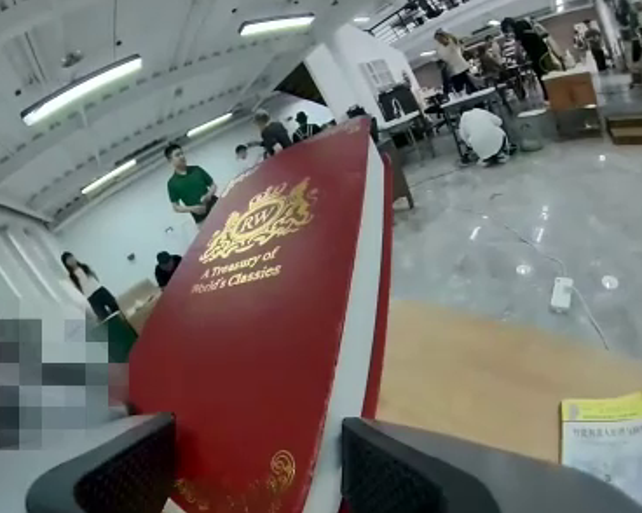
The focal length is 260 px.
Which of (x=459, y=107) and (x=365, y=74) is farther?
(x=365, y=74)

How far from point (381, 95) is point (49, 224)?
6.45m

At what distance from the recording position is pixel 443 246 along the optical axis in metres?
1.93

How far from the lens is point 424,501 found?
4.3cm

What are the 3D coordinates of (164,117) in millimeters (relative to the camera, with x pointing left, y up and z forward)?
(2642, 2601, 3976)

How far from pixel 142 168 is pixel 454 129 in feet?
18.02

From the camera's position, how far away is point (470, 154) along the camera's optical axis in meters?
3.24

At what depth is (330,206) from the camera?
123 millimetres

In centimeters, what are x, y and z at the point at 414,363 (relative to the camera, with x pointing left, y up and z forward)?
(-24.3, -26.2, 63.7)

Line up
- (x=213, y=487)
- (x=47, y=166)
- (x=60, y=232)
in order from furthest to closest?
(x=60, y=232)
(x=47, y=166)
(x=213, y=487)

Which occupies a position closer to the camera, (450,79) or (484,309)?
(484,309)

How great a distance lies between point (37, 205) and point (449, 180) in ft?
19.71

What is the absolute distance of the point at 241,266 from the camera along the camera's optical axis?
119mm

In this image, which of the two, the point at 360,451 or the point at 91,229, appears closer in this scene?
the point at 360,451

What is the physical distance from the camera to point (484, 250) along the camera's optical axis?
1682mm

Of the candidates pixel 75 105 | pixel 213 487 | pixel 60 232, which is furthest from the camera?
pixel 60 232

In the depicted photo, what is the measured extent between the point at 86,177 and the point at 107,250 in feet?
4.98

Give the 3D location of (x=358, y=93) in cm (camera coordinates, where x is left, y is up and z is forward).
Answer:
(-72.3, 276.3, 430.3)

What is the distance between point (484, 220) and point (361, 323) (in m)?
2.27

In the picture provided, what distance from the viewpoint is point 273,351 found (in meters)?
0.09

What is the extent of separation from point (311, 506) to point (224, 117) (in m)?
6.07

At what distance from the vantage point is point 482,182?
2.61 m

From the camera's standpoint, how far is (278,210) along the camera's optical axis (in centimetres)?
13.3
